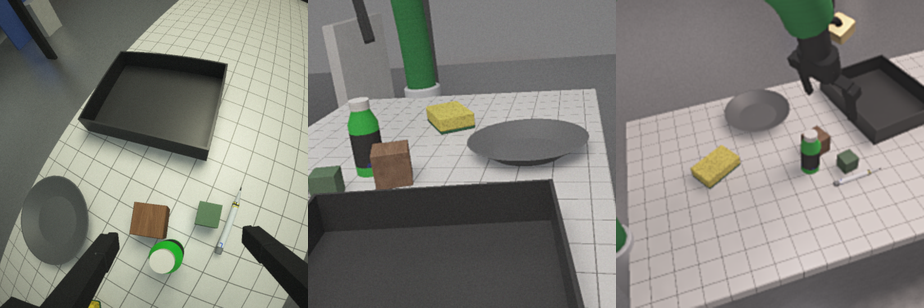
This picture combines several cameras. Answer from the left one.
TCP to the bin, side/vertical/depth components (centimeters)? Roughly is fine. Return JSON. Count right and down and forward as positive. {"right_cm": -3, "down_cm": -18, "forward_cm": 29}
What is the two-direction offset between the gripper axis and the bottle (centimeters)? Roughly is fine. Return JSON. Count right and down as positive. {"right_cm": -1, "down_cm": 5}
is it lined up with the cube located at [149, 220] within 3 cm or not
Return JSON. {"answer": false}
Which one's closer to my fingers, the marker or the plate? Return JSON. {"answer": "marker"}
